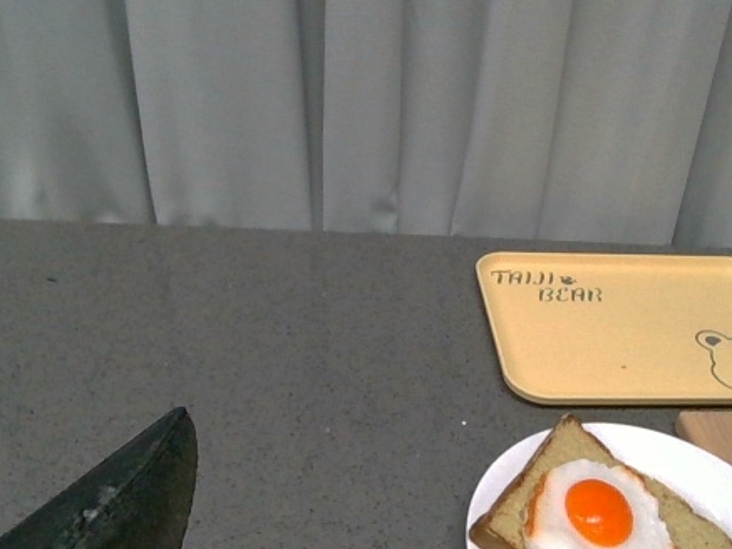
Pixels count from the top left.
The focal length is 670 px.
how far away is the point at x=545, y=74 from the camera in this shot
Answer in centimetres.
~64.4 centimetres.
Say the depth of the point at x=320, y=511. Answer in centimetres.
~42.0 centimetres.
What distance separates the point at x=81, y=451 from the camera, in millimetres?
~465 millimetres.
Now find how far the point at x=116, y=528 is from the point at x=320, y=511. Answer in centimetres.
~36.5 centimetres.
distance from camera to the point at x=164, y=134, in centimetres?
~71.3 centimetres.
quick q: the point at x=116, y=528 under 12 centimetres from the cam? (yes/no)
Yes.
